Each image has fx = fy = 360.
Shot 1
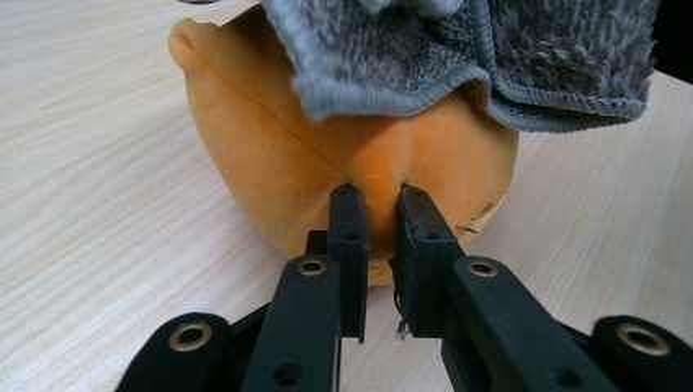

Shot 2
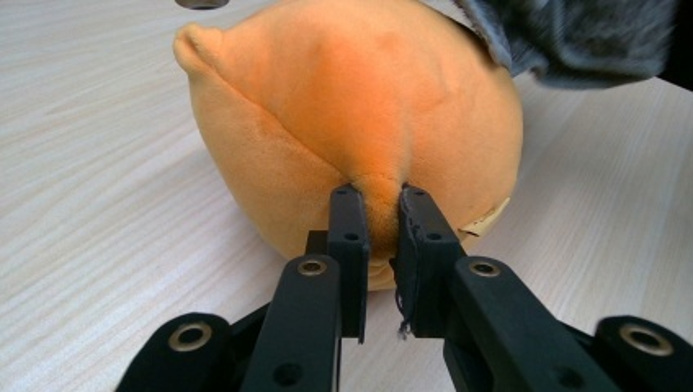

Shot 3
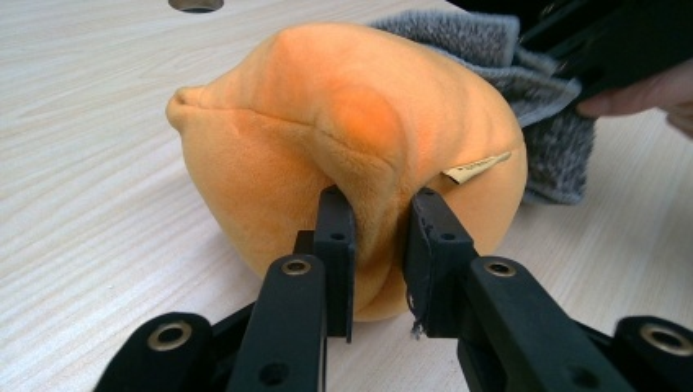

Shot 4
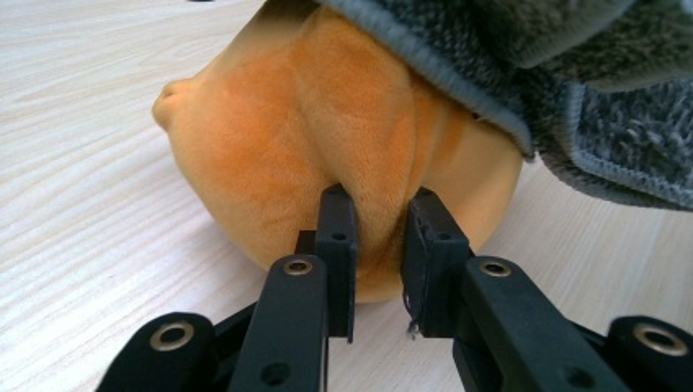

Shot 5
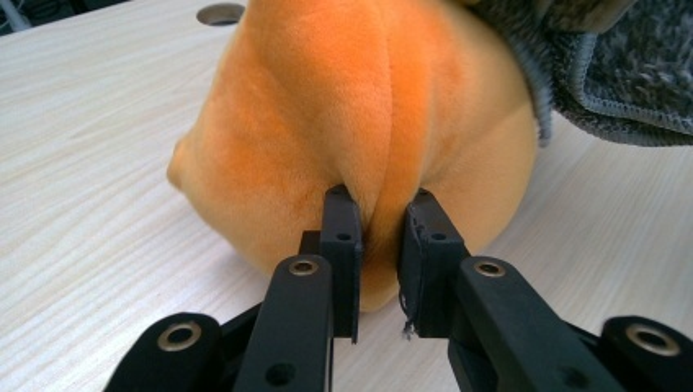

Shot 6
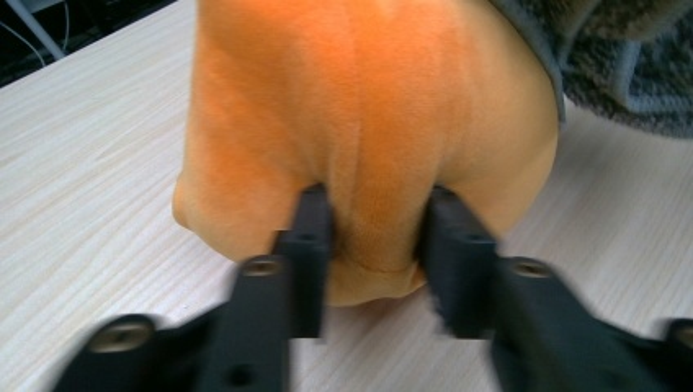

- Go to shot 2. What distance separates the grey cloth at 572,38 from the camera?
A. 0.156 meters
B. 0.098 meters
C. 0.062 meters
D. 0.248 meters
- A.
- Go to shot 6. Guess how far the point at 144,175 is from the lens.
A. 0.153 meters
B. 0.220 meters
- B.
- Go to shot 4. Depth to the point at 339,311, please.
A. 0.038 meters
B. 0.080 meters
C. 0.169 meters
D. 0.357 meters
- B.
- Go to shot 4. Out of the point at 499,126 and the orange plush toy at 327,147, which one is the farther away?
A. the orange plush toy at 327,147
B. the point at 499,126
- B.
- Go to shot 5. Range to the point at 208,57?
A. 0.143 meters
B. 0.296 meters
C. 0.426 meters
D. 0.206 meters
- B.
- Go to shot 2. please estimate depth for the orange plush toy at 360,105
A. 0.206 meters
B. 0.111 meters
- B.
